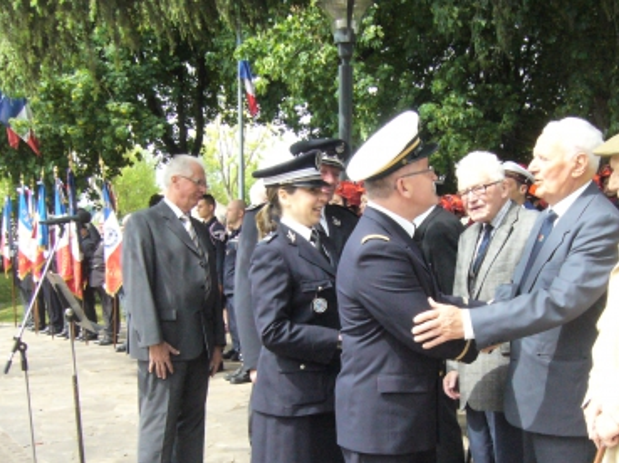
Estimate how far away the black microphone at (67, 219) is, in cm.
527.0
